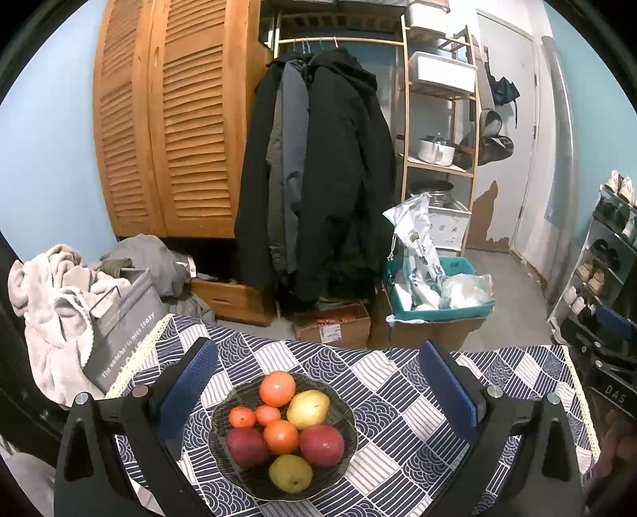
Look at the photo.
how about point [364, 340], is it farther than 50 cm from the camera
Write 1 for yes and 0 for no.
1
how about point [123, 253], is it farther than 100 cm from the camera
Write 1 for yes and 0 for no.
0
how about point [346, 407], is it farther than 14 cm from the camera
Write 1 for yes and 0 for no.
1
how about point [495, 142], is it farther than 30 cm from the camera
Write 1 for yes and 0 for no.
1
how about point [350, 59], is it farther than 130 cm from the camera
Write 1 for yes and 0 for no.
0
